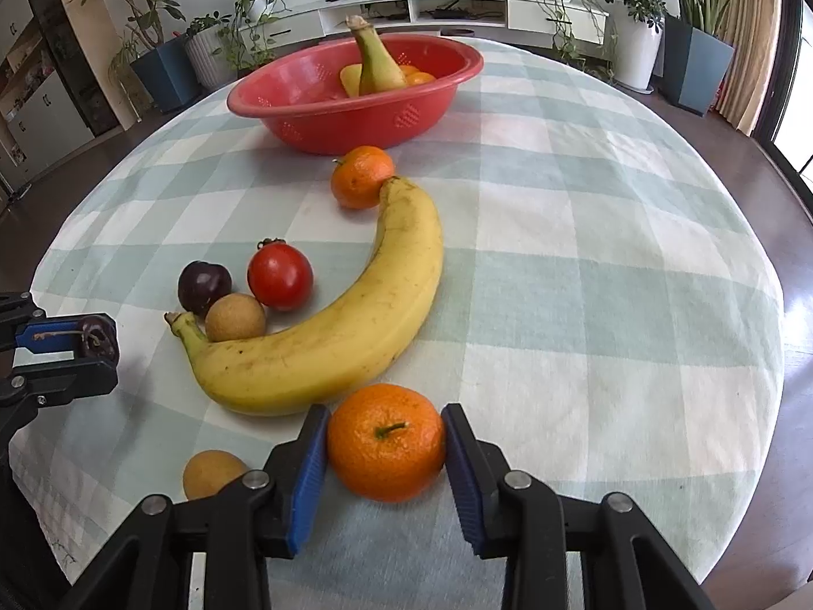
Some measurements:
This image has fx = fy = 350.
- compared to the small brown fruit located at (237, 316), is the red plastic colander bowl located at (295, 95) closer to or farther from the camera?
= farther
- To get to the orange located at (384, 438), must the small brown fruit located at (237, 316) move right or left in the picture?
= right
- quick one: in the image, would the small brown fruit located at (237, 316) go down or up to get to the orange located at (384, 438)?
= down
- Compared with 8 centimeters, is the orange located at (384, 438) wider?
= no
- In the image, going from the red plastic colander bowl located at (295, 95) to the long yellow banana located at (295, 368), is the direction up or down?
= down
